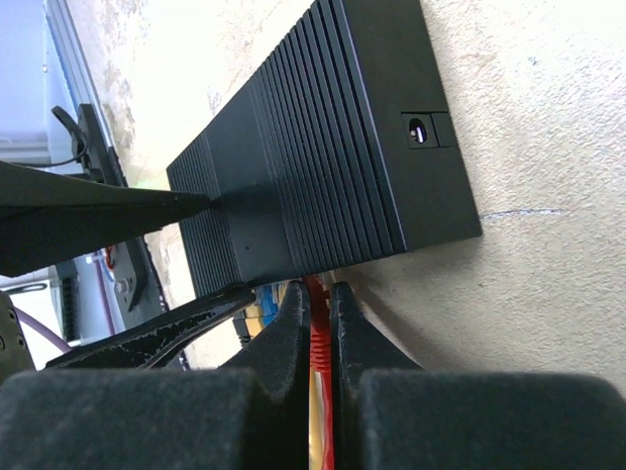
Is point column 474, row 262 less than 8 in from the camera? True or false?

true

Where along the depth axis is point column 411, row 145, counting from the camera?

roughly 10.3 cm

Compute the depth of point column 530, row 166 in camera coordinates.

roughly 9.8 cm

